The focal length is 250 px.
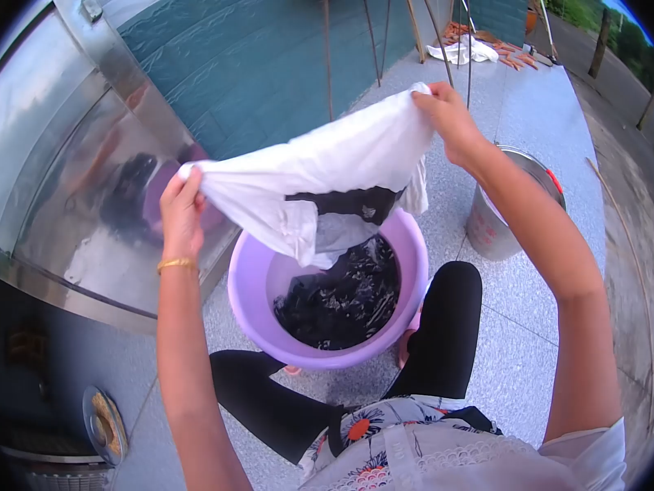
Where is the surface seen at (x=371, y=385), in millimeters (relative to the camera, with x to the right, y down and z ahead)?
(138, 433, 681)

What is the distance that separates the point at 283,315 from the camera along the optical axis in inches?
30.88

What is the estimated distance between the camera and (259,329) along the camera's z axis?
0.654 meters

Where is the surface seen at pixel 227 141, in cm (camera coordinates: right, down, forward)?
(-33.5, -35.4, 75.0)

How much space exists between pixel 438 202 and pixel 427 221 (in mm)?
100

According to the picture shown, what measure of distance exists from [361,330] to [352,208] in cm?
39.3

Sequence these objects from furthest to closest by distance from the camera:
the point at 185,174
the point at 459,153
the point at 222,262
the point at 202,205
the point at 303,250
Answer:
the point at 222,262 → the point at 303,250 → the point at 202,205 → the point at 185,174 → the point at 459,153

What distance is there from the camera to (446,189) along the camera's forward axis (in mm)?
912

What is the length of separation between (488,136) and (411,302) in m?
1.003

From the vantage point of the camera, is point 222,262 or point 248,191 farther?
point 222,262

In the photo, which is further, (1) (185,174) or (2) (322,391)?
(2) (322,391)

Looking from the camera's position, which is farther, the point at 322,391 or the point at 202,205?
the point at 322,391

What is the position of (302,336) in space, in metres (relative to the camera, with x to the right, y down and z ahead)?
(-0.074, 0.276, 0.727)

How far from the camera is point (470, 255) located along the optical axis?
781 mm

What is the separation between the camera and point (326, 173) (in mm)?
336

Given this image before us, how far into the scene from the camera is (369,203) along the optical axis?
17.34 inches

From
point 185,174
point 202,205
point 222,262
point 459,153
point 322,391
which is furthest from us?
point 222,262

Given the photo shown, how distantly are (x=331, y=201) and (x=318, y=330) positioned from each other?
440 millimetres

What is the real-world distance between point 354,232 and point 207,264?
1.964ft

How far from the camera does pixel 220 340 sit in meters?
0.826

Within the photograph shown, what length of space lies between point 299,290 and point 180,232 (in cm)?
56.7

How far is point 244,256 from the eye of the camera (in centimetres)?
75.8

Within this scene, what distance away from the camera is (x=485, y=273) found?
732mm
